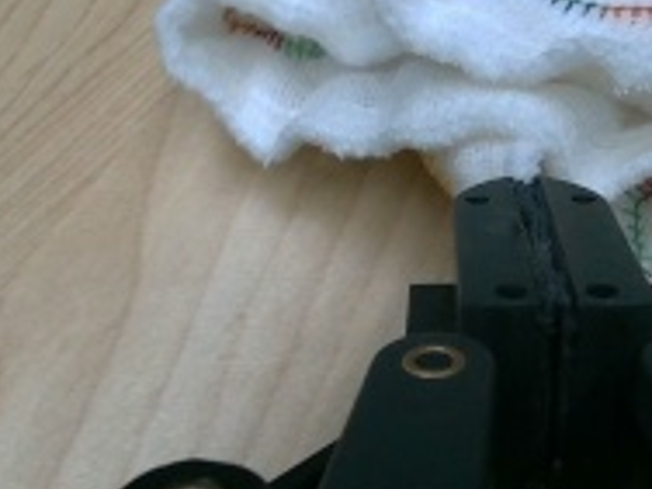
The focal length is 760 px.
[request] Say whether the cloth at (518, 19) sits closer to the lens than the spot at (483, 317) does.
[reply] No.
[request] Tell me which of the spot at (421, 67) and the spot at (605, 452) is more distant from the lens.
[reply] The spot at (421, 67) is the farther one.
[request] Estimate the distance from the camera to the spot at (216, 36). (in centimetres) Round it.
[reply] 14 cm, roughly.
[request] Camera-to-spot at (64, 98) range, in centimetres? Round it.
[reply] Approximately 17 cm.
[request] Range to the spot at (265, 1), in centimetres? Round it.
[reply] 13 cm from the camera.
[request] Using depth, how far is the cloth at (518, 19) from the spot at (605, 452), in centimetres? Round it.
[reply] Looks like 7 cm.
